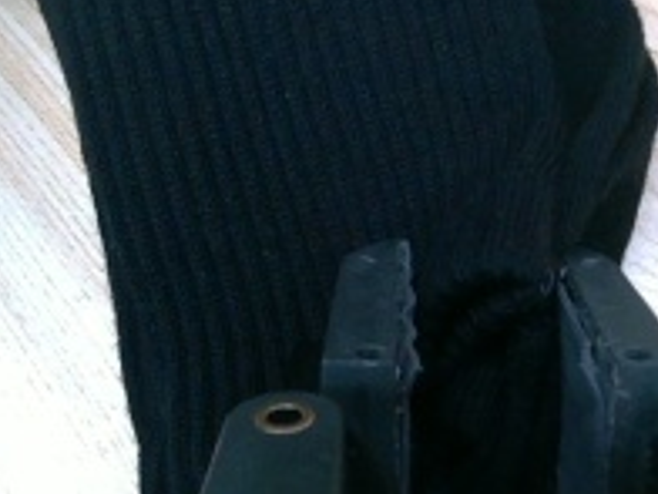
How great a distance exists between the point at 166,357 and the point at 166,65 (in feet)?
0.127

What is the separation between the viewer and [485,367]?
0.088 metres

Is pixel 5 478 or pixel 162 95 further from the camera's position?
pixel 5 478

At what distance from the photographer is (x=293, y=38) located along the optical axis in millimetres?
99

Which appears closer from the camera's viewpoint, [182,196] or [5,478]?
[182,196]

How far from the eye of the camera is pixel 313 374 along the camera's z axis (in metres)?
0.096

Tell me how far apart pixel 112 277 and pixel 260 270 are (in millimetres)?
20

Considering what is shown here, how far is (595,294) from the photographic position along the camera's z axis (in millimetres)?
81

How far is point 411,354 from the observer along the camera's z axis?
81mm

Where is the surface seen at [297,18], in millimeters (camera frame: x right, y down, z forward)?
(-4, -31, 99)

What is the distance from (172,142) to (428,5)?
0.126ft

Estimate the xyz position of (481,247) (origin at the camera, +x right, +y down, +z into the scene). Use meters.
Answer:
(0.019, 0.000, 0.090)

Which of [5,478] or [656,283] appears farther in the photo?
[5,478]

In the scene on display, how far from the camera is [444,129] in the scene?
0.095 m

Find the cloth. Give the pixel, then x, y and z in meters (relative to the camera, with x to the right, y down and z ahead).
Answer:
(290, 55), at (-0.005, -0.026, 0.099)

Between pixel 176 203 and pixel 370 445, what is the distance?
4.3 centimetres

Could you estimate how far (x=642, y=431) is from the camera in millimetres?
70

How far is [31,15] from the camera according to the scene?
16.3cm
